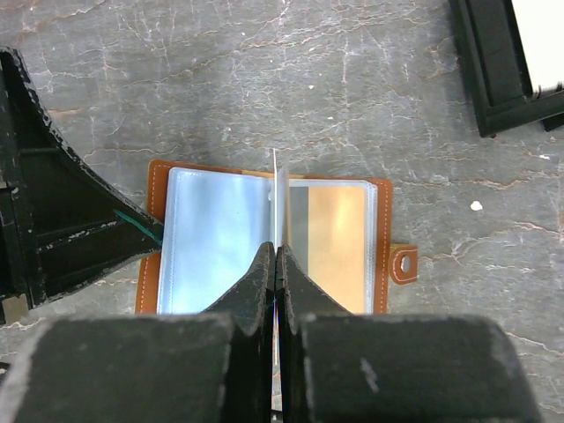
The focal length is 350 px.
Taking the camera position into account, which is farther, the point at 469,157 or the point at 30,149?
the point at 469,157

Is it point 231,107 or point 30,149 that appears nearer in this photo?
point 30,149

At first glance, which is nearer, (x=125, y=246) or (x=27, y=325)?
(x=125, y=246)

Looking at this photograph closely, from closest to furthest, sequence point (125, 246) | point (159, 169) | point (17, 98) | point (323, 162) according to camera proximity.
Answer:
point (17, 98), point (125, 246), point (159, 169), point (323, 162)

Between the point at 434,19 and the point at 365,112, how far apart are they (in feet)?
0.267

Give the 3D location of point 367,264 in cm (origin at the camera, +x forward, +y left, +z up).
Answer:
(22.0, -5.6, -3.3)

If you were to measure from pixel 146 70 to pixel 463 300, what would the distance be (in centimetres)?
26.9

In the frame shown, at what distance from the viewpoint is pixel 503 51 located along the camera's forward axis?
191mm

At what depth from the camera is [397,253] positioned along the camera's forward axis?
0.636 feet

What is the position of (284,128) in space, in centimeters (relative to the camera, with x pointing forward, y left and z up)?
(23.8, -0.3, 5.8)

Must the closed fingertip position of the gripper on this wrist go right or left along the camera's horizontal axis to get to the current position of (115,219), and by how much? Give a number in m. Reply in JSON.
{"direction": "left", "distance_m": 0.083}

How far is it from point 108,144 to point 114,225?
97 millimetres

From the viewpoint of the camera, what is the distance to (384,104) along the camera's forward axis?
235mm

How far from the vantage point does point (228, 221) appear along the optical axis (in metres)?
0.218

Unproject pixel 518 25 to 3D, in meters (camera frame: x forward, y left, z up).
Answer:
(0.184, -0.128, 0.101)

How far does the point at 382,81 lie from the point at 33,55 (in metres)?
0.257

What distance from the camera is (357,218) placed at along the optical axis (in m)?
0.220

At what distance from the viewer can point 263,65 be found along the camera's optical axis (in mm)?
243

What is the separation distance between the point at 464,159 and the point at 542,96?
5.7 centimetres

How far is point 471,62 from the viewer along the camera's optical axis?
0.205m

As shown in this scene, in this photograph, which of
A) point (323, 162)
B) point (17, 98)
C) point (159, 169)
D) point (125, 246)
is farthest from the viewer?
point (323, 162)

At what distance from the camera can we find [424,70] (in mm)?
235

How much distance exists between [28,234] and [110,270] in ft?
0.158

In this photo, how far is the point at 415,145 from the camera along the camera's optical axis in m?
0.232

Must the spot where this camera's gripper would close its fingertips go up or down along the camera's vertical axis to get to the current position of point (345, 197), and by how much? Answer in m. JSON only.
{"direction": "up", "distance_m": 0.027}

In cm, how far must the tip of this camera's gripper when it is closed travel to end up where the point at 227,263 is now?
7.7

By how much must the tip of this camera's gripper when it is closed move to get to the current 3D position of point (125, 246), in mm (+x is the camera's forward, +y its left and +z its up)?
(34, 81, 0)
